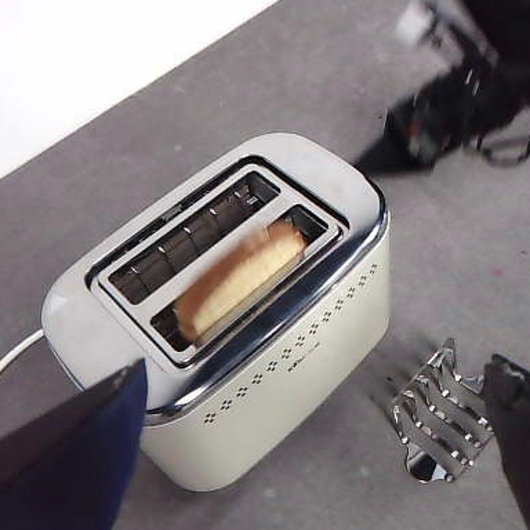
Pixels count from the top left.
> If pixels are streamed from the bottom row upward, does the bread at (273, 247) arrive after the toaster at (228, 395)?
yes
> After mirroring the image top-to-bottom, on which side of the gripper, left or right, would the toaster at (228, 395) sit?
left
